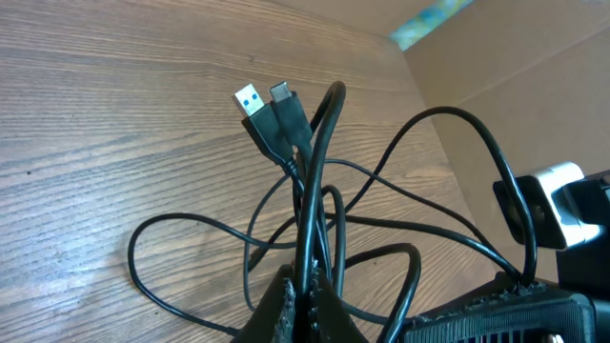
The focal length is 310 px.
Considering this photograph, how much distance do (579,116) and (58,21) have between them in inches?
34.98

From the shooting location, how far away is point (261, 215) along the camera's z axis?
0.397 metres

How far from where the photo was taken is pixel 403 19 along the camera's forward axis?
797 mm

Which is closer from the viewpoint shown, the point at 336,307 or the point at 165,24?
the point at 336,307

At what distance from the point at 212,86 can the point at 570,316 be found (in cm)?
41.1

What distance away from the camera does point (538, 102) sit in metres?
0.685

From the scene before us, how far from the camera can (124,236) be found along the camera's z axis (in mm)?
291

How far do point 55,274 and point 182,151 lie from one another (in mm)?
164

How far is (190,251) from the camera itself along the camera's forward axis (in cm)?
32.5

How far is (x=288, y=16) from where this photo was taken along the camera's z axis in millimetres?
583

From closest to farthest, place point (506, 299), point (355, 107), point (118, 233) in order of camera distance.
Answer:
point (506, 299) → point (118, 233) → point (355, 107)

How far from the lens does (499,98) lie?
2.420 feet

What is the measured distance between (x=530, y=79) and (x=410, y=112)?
265 millimetres

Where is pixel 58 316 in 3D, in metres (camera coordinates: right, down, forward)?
(-0.196, 0.115, 0.243)

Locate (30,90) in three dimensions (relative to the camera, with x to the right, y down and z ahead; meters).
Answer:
(-0.253, -0.075, 0.282)

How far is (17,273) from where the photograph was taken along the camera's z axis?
0.776ft

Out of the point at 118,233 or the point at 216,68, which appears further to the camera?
the point at 216,68

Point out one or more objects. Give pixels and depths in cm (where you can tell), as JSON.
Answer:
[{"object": "blue insert", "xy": [251, 99]}, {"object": "brown cardboard wall", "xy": [534, 68], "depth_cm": 68.2}]
